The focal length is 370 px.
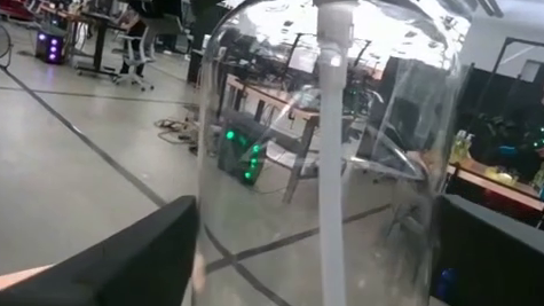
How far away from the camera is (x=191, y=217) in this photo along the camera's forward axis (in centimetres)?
9.4

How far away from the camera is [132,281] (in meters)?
0.06

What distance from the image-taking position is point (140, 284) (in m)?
0.07

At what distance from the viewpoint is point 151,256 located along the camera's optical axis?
2.80 inches

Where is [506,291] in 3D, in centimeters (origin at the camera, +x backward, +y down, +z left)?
(-7.1, 2.7, -4.6)

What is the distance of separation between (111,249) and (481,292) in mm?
77

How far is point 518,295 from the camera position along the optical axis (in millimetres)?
69

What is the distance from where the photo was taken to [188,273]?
0.09 metres

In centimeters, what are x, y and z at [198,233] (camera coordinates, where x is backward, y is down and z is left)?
(-10.1, 2.2, 2.0)

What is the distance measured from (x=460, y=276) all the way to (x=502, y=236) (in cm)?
1.5

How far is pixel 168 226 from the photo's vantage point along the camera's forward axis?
8.0 centimetres

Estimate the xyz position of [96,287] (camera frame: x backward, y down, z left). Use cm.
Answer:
(-5.6, 2.0, 2.7)

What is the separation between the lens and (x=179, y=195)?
9.912 ft

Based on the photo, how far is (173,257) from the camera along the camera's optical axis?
3.24 inches

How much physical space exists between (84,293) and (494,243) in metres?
0.08
